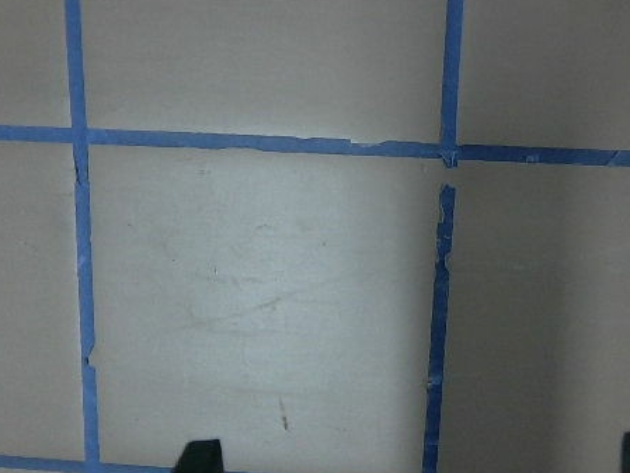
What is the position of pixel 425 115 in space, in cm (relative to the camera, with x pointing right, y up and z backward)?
(7.0, 7.6, -40.4)

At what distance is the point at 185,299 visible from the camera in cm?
45.1

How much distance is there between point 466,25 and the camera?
38.9 cm

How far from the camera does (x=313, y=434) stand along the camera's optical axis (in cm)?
46.2

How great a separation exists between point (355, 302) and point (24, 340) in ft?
0.765

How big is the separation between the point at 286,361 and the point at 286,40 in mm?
214

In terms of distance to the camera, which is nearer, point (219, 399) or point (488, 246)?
point (488, 246)

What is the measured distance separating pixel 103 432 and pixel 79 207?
0.537 ft

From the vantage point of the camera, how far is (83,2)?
416 millimetres

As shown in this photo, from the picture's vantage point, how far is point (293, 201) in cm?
42.7

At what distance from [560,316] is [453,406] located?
0.095 metres

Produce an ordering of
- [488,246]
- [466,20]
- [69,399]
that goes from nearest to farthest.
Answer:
[466,20], [488,246], [69,399]

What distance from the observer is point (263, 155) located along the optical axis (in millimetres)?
423

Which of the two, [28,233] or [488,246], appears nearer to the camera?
[488,246]

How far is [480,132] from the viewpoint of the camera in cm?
40.2

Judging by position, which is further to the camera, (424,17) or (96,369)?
(96,369)

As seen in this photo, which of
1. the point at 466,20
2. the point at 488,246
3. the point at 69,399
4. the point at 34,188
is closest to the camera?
the point at 466,20

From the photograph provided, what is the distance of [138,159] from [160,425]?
0.189 meters

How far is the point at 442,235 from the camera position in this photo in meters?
0.420

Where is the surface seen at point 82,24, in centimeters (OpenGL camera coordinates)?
(-14.6, 13.4, -42.0)

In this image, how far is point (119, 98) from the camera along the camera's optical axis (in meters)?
0.427

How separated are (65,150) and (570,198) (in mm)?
329

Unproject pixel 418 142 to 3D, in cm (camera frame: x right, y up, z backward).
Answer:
(6.6, 6.0, -40.8)
